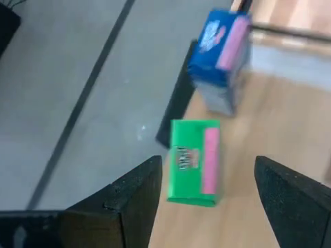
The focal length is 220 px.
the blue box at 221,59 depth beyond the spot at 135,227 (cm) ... 13
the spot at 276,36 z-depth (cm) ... 30
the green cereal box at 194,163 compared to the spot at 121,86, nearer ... green cereal box at 194,163
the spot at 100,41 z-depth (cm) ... 180
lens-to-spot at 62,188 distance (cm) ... 155
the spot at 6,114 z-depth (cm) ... 191
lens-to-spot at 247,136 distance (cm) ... 29
